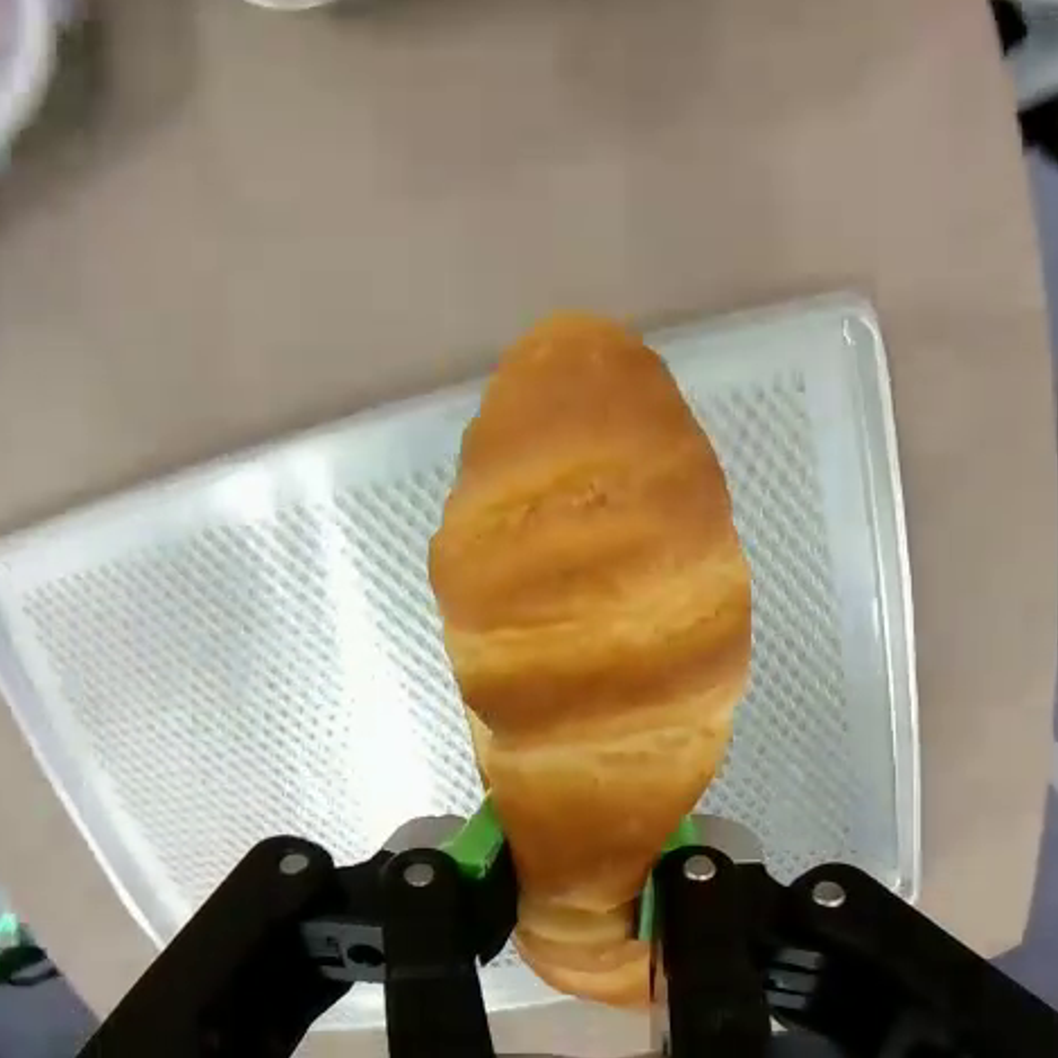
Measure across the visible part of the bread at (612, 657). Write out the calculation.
True size ≈ 4.2 cm
Edge pixels: (460, 694), (750, 624)
Size in the image = sqrt((750 - 460)^2 + (694 - 624)^2) = 298 px
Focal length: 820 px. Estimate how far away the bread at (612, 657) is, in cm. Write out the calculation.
Distance = focal length * true size / size in the image = 820 * 4.2 / 298 = 11.6 cm
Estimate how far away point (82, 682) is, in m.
0.320
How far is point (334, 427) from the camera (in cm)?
28.7
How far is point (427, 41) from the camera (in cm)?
24.5
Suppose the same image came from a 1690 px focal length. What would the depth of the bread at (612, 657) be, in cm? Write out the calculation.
Distance = focal length * true size / size in the image = 1690 * 4.2 / 298 = 23.8 cm
